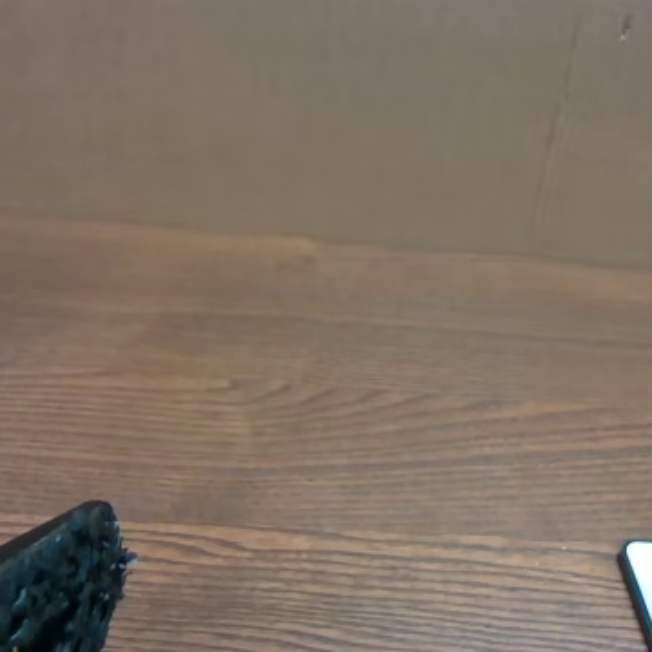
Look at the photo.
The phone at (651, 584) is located 9 inches from the end effector's fingertips.
